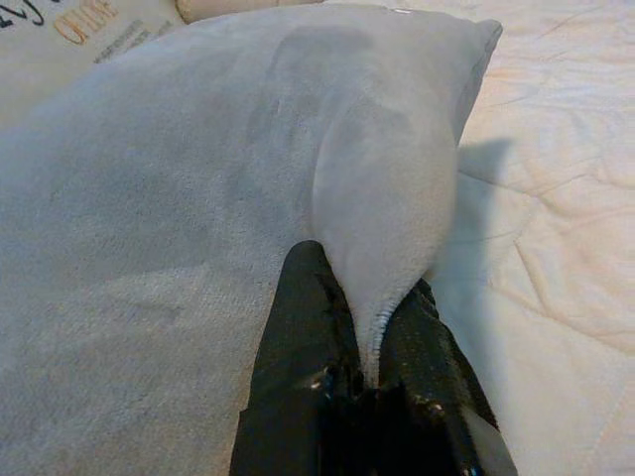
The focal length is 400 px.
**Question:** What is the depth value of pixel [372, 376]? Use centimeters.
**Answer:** About 6.2 cm

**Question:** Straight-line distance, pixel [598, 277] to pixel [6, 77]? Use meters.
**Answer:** About 0.616 m

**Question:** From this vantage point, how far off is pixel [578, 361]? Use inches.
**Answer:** About 8.1 in

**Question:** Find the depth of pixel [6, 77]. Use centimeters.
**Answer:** About 46.8 cm

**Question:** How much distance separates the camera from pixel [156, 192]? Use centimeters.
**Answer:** About 11.3 cm

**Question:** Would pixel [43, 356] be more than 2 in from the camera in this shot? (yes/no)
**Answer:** Yes

